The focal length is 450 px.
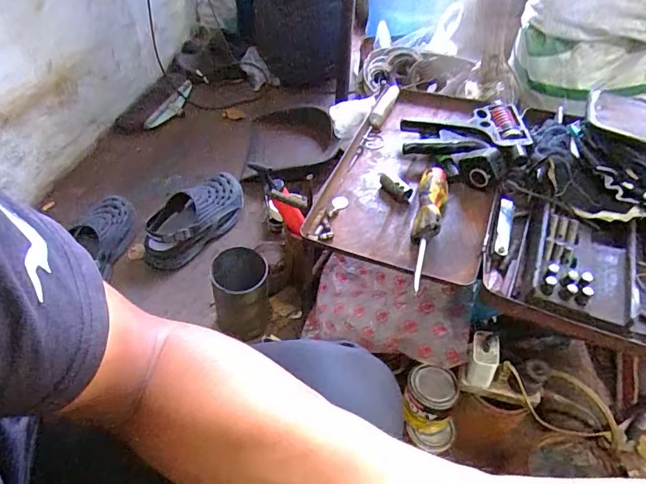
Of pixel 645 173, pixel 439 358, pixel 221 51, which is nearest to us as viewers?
pixel 645 173

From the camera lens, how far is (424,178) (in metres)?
0.583

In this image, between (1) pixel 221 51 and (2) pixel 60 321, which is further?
(1) pixel 221 51

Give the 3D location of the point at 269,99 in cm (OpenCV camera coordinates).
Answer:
(-16.1, -42.5, 133.6)

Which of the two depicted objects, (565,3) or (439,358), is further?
(565,3)

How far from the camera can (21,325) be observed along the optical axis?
183 mm

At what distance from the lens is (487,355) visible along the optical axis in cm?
57.4

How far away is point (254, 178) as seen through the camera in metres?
1.083

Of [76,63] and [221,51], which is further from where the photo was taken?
[221,51]

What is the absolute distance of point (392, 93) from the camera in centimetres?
72.2

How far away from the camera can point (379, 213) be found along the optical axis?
582mm

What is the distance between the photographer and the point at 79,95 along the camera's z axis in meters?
1.130

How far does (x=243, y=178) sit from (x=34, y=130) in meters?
0.493

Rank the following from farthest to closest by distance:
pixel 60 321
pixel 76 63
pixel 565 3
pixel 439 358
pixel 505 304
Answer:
pixel 76 63, pixel 565 3, pixel 439 358, pixel 505 304, pixel 60 321

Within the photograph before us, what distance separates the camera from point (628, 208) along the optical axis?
0.521m

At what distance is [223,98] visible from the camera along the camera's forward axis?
146.4cm

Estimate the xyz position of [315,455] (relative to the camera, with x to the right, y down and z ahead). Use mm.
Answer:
(-4, 108, 228)

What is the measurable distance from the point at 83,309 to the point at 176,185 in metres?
0.980

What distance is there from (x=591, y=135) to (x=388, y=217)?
252 millimetres

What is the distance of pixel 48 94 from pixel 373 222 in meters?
0.908

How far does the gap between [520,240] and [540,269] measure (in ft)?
0.249

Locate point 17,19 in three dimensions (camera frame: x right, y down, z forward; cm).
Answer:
(-65.4, -47.7, 92.7)

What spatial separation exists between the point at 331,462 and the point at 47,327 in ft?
0.487
